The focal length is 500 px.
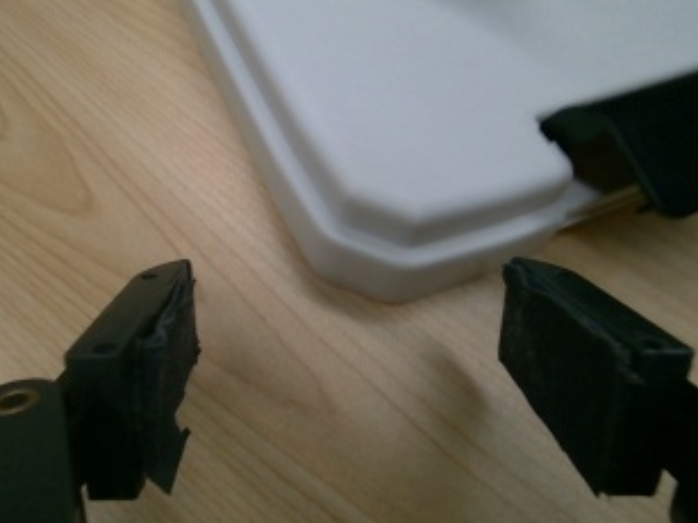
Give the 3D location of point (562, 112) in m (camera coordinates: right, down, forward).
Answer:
(0.047, -0.033, 0.114)

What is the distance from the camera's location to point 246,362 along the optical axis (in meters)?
0.115

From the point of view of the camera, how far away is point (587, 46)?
0.133 meters

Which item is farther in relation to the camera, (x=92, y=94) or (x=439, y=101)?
(x=92, y=94)

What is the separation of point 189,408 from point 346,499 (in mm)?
39

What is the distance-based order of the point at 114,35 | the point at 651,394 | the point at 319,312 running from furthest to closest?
the point at 114,35 > the point at 319,312 > the point at 651,394

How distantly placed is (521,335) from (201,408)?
6.9cm

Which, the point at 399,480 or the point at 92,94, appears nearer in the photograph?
the point at 399,480

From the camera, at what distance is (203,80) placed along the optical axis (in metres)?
0.152

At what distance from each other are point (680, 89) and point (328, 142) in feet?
0.240

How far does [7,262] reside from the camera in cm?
11.6

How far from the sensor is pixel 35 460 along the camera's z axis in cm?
5.0

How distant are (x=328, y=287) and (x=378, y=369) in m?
0.024

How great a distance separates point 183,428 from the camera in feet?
0.348

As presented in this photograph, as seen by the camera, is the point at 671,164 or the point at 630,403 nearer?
the point at 630,403

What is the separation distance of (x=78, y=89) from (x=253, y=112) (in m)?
0.063

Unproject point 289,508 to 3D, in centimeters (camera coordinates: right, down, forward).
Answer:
(-1.2, 5.1, 10.2)

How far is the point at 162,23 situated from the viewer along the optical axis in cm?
16.1

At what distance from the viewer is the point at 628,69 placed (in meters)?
0.131

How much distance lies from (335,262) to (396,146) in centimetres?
2.9

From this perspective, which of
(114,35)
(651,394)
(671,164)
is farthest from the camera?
(114,35)

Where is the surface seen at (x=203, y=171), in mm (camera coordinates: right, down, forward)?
(-41, -25, 137)

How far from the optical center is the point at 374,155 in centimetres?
10.7
